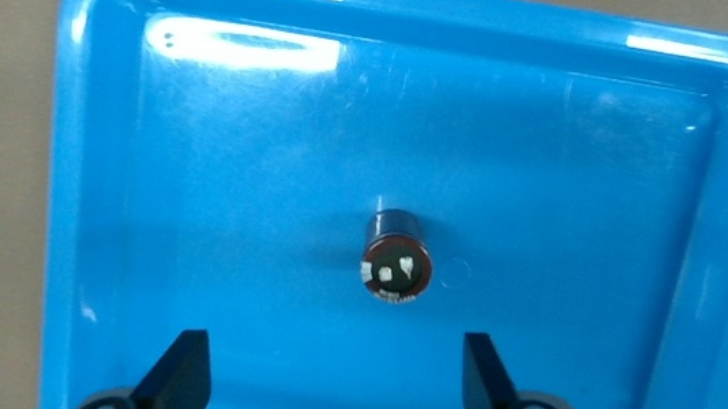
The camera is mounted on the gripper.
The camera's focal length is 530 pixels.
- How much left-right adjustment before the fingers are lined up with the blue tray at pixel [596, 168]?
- right 124 mm
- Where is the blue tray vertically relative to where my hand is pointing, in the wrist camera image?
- up 55 mm
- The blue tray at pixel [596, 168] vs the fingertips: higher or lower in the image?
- higher
